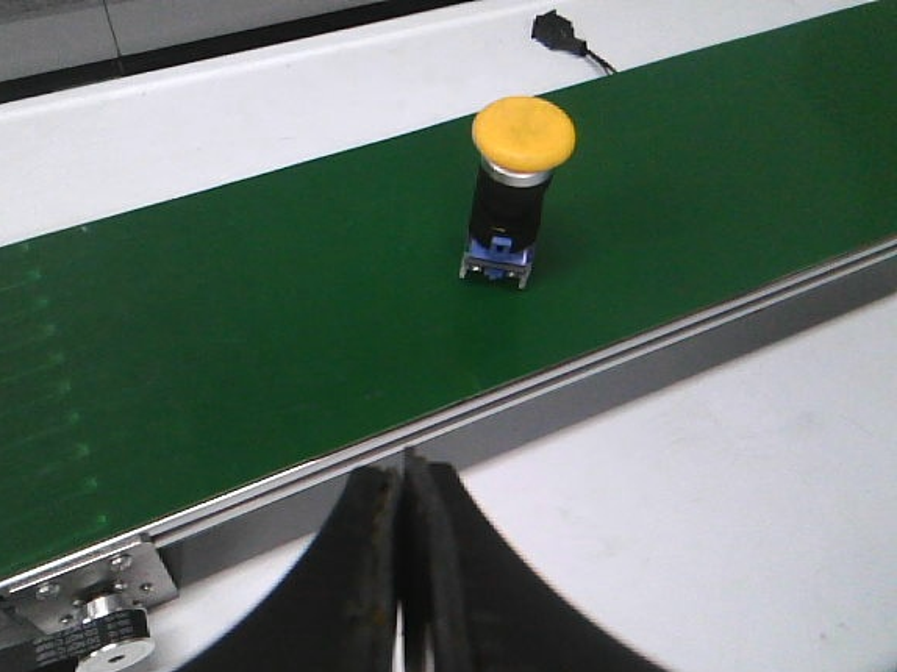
the yellow-capped button_width (mm) ... 36
the yellow-capped button distance from lens (mm) ... 269
